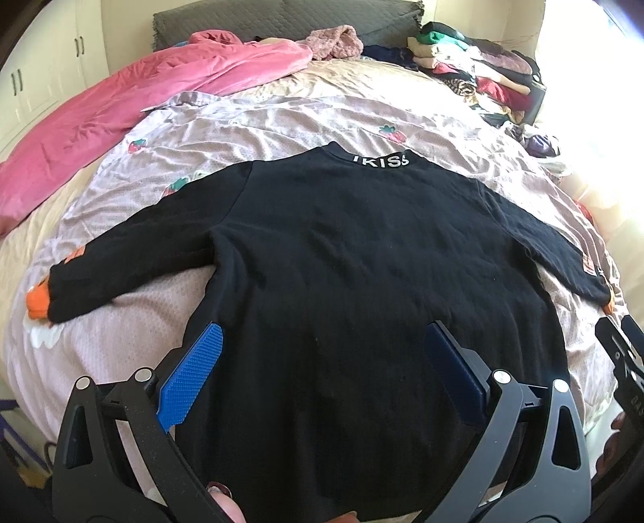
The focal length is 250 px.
the bed sheet at pixel (282, 129) depth (from camera)	0.409 m
more remote of the spot at (223, 114) and the spot at (284, 152)	The spot at (223, 114)
depth to the spot at (377, 65)	1.147 m
the spot at (455, 79) observed depth	1.107 m
closer: the spot at (277, 77) or the spot at (432, 437)	The spot at (432, 437)
viewer distance to the spot at (402, 400)	0.167 m
